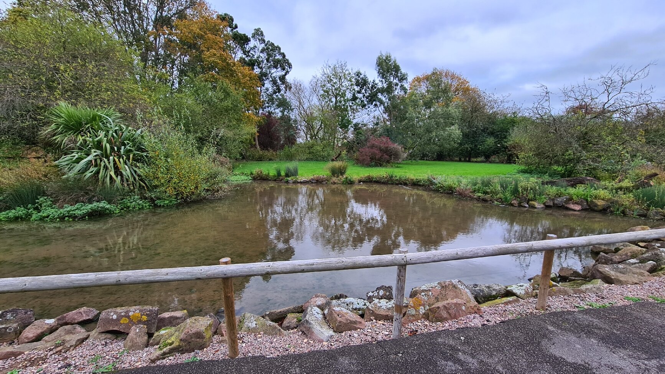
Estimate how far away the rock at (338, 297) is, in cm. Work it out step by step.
Edges: (329, 298), (347, 295)
True span ≈ 22.8 cm
Span in pixels = √((347 − 329)² + (298 − 295)²) = 18 px
Focal length ≈ 280 px
Depth = focal length × true span ÷ span in pixels = 280 × 22.8 ÷ 18 = 354.7 cm
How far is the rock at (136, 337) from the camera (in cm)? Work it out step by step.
Edges: (136, 324), (136, 350)
True span ≈ 22.6 cm
Span in pixels = 350 − 324 = 26 px
Depth = focal length × true span ÷ span in pixels = 280 × 22.6 ÷ 26 = 243.4 cm
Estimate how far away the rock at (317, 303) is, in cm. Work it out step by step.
Edges: (303, 304), (328, 304)
True span ≈ 29.8 cm
Span in pixels = 328 − 303 = 25 px
Depth = focal length × true span ÷ span in pixels = 280 × 29.8 ÷ 25 = 333.8 cm
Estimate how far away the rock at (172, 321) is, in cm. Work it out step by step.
Edges: (157, 322), (188, 315)
True span ≈ 32.6 cm
Span in pixels = √((188 − 157)² + (322 − 315)²) = 32 px
Depth = focal length × true span ÷ span in pixels = 280 × 32.6 ÷ 32 = 285.2 cm
